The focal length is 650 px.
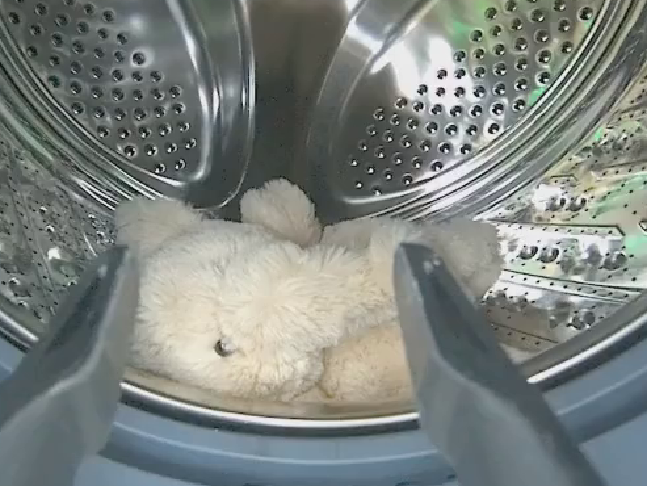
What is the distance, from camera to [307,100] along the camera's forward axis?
52.6 centimetres

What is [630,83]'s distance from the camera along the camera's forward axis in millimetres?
474

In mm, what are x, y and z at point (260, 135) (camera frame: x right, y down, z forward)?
(-54, -89, 529)

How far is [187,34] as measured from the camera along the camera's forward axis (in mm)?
487

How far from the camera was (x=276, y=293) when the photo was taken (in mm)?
307

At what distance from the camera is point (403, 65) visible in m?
0.523

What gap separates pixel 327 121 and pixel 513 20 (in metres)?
0.164

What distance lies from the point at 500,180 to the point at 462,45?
113mm

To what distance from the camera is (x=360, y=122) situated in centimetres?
54.3

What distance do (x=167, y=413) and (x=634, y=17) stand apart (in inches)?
17.39

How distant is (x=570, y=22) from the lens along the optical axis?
502mm

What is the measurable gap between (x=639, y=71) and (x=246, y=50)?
0.291 meters

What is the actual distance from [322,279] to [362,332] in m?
0.034

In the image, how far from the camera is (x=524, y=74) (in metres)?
0.523

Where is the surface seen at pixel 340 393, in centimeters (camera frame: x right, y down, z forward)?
(0.7, 7.3, 31.4)

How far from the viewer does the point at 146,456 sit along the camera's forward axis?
0.245 metres

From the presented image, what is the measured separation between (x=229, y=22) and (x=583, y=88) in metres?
0.283

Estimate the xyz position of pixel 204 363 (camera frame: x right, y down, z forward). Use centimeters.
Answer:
(-5.7, 5.7, 30.2)
